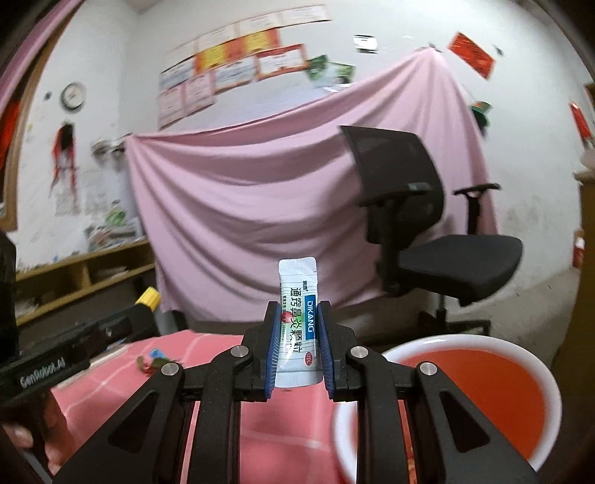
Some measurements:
What's the camera's distance to the surface at (218, 265)? Use cm. Round it.
104
Which object lies further away from the lens, the surface at (335, 228) or the surface at (265, 416)?
surface at (335, 228)
Range to the surface at (245, 188)? Use cm. Round it.
101
I want to know how far the surface at (288, 250) is from the camera. Use cm. Round it.
100
How far is the surface at (228, 314) from where the picture was taken? Use cm. Round it.
105
Estimate the distance from the camera to the surface at (238, 151). Use cm. Round it.
97
In three-dimensional space, how far apart are the surface at (218, 265) and the surface at (265, 416)? Use cm. Round it.
93
